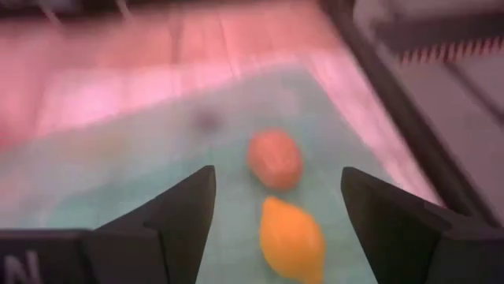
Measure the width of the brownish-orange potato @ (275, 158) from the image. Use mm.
It measures about 47 mm.
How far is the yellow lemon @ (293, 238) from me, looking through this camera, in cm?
The yellow lemon @ (293, 238) sits about 16.6 cm away.
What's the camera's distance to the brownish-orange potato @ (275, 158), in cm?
The depth is 20.5 cm.
